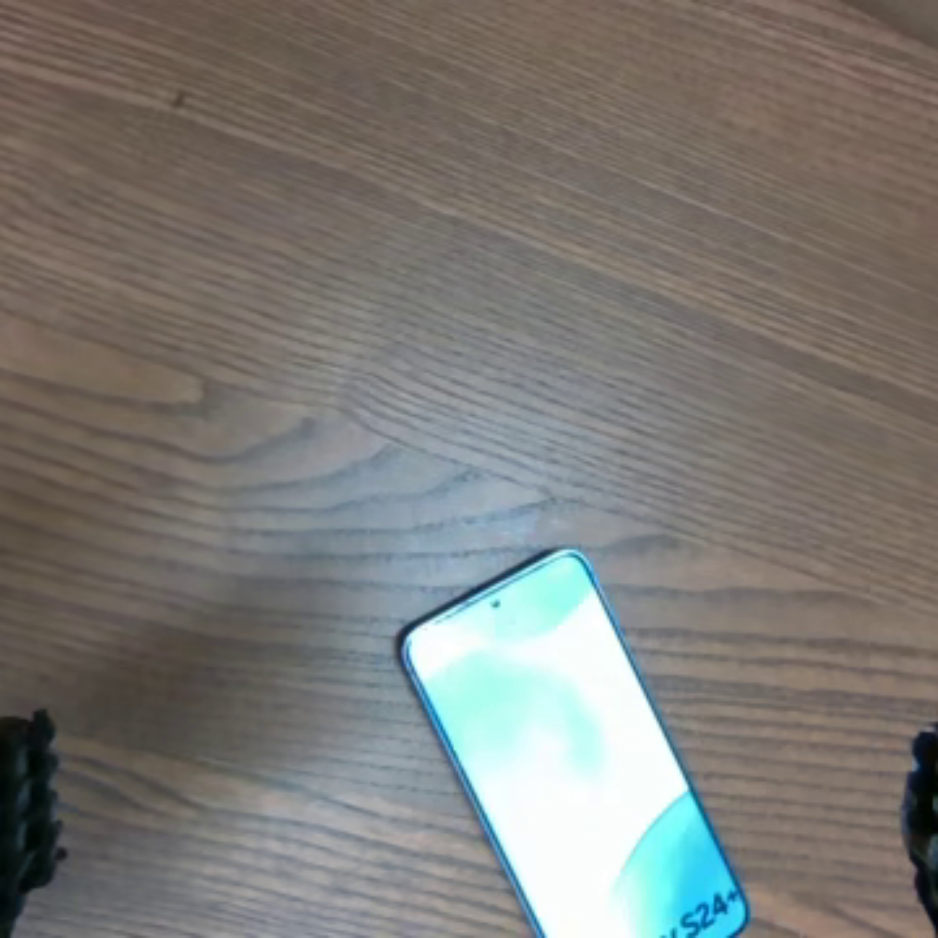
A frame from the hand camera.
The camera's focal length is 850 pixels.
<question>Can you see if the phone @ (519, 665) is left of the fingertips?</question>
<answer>nope</answer>
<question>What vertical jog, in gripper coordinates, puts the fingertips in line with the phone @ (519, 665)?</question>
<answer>down by 12.0 cm</answer>
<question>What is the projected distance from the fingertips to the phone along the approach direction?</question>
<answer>16.6 cm</answer>
